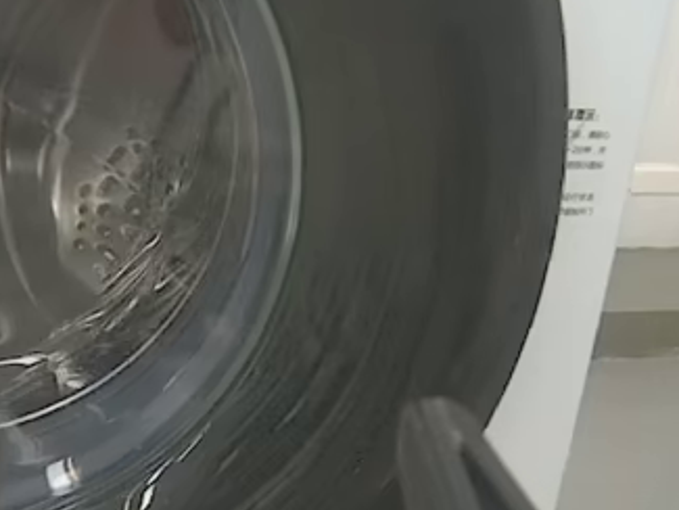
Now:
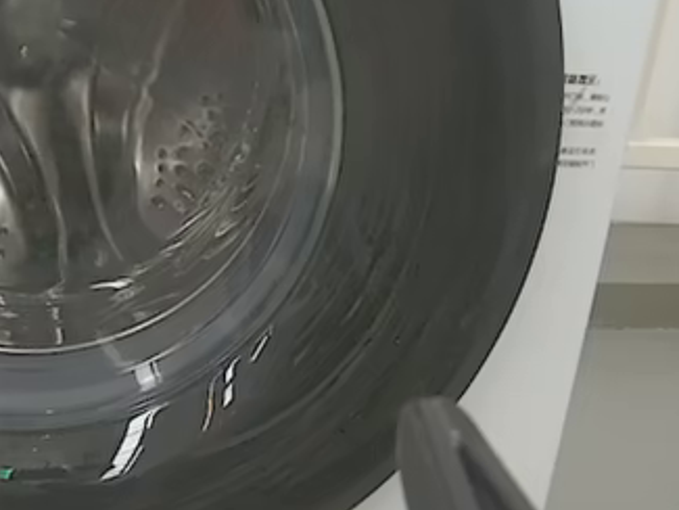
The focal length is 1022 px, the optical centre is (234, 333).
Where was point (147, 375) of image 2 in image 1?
[60, 475]
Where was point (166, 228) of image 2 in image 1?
[94, 279]
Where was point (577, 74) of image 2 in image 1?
[577, 107]
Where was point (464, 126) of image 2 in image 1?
[450, 168]
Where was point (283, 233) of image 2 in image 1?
[231, 293]
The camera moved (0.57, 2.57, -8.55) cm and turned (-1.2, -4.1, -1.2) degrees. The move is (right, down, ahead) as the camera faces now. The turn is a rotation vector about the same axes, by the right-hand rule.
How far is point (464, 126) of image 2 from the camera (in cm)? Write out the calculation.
Match in image 1: (450, 168)
Lens distortion: small
Corrected for the turn = (450, 168) rotated by (1.2, 4.1, 1.2) degrees = (532, 148)
Shift in x = 532 - 464 = 68 px
Pixels from centre = 532 - 234 = 298 px
Depth = (focal length · move right - pixels from centre · move ahead) / shift = (1022 · 0.57 - 298 · (-8.55)) / 68 = (582.54 - (-2547.9)) / 68 = 3130.44 / 68 = 46.0 cm
